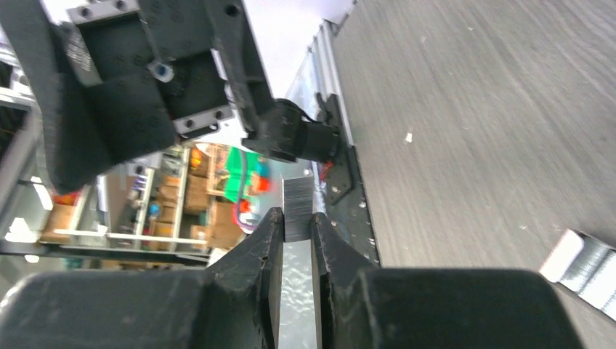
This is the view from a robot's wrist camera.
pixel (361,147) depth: 18.5 in
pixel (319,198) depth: 22.0 in
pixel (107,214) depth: 26.3 in
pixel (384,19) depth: 18.1 in
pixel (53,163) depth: 4.8 in
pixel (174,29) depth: 7.4 in
